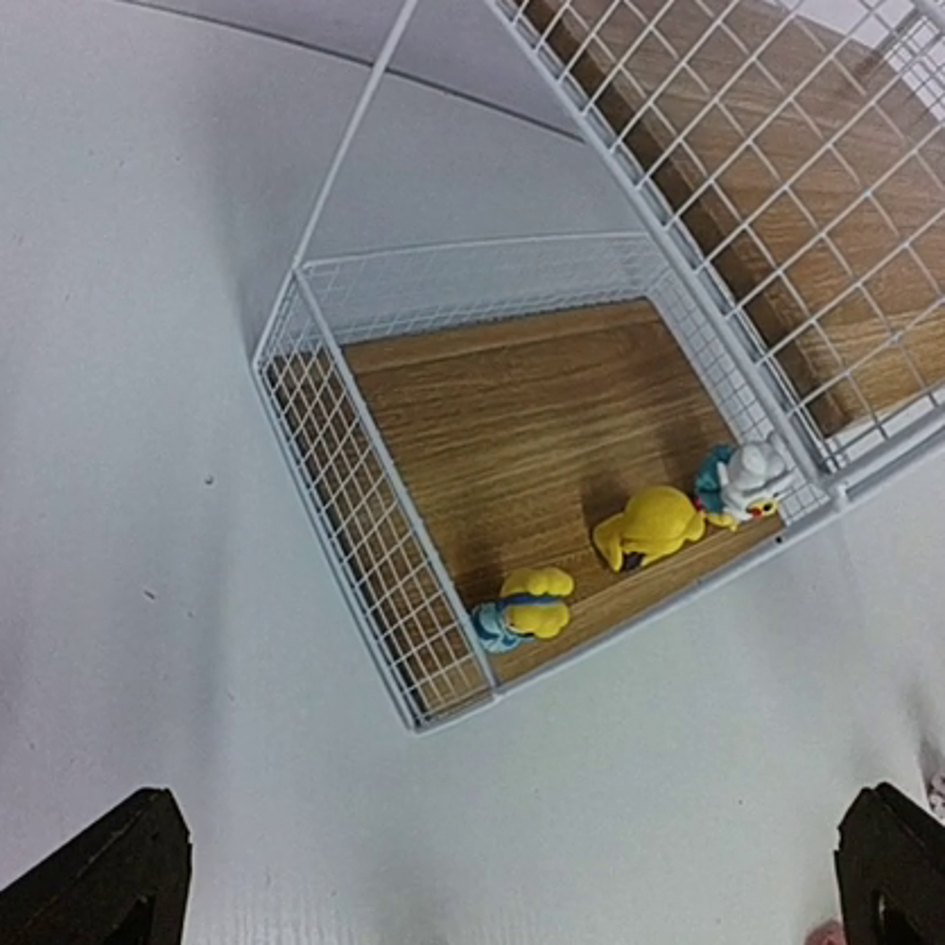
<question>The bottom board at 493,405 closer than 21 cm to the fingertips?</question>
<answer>Nope.</answer>
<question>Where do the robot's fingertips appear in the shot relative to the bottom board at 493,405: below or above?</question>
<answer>Below.</answer>
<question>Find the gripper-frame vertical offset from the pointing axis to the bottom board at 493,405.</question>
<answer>Down: 7.2 cm.</answer>
